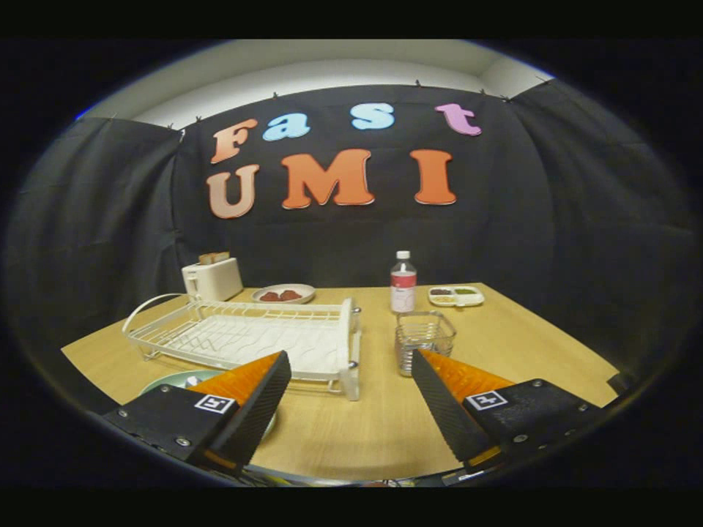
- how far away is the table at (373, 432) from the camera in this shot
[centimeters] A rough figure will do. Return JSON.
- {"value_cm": 20}
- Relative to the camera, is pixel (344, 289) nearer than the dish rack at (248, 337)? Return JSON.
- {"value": false}
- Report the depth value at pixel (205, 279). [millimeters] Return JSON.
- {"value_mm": 621}
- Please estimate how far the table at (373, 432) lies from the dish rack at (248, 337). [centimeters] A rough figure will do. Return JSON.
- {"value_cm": 34}
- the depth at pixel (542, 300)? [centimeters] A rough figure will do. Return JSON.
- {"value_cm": 73}
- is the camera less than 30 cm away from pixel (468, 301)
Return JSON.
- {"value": false}
